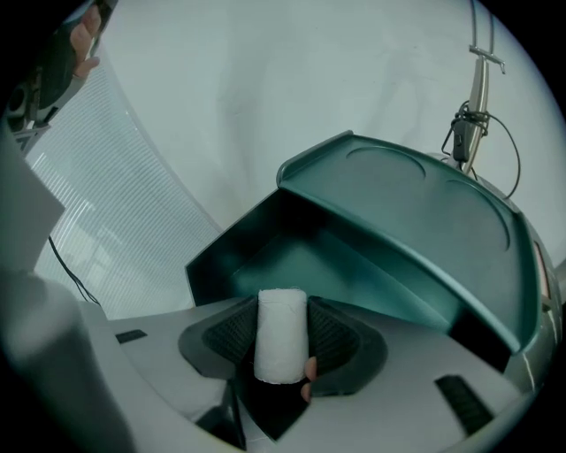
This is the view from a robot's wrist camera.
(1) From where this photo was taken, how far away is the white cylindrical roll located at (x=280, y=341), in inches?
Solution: 3.0
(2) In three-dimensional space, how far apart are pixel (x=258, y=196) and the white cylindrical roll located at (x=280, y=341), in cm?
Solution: 88.3
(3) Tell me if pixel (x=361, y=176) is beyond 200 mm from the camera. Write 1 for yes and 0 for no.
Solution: 0
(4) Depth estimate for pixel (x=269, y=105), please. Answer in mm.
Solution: 412
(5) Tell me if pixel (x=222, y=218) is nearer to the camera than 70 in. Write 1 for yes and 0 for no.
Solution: 1
